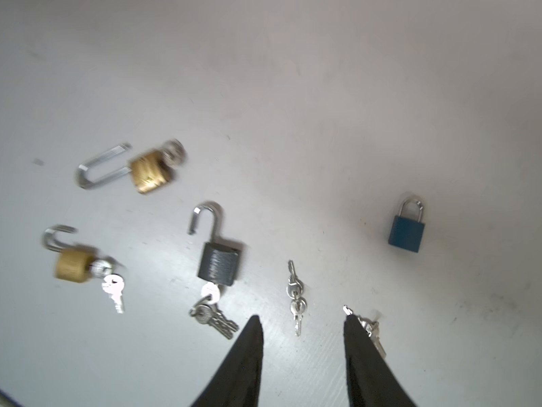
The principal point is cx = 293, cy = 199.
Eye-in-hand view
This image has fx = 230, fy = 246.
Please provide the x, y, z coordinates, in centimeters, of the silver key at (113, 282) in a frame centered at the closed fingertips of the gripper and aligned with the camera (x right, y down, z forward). (-17.0, 2.1, 11.1)
